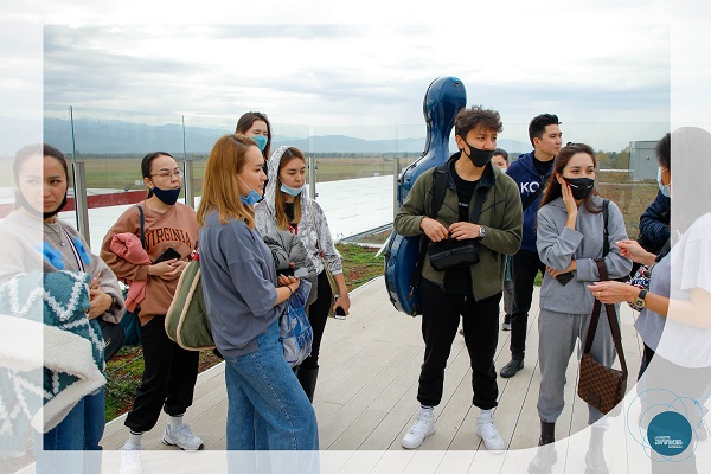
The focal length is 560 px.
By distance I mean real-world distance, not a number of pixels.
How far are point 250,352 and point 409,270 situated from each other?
1243 mm

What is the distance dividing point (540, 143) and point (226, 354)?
2.71 metres

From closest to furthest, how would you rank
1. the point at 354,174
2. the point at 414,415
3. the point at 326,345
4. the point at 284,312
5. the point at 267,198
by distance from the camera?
the point at 284,312 < the point at 267,198 < the point at 414,415 < the point at 326,345 < the point at 354,174

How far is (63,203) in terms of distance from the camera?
7.05ft

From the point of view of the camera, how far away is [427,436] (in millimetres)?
3283

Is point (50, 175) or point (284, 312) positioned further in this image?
point (284, 312)

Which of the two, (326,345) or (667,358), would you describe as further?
(326,345)

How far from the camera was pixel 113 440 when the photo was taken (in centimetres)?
320

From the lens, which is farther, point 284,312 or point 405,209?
point 405,209

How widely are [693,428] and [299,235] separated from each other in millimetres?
2014

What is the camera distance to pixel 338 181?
1019cm

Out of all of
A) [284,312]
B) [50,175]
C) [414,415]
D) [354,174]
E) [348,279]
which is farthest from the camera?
[354,174]

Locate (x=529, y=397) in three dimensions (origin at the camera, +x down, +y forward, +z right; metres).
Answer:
(1.08, 3.79, 1.17)

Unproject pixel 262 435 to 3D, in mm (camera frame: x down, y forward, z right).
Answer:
(879, 2484, -412)

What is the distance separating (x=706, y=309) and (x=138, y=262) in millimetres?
2520

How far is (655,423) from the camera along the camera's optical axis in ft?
7.89

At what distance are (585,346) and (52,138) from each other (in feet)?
12.5

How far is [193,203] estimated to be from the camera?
220 inches

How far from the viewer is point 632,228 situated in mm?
7336

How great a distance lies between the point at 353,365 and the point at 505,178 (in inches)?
80.7

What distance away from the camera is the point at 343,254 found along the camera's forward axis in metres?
9.84

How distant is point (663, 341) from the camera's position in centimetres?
227

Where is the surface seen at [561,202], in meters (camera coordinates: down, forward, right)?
(-0.18, 2.87, 1.05)
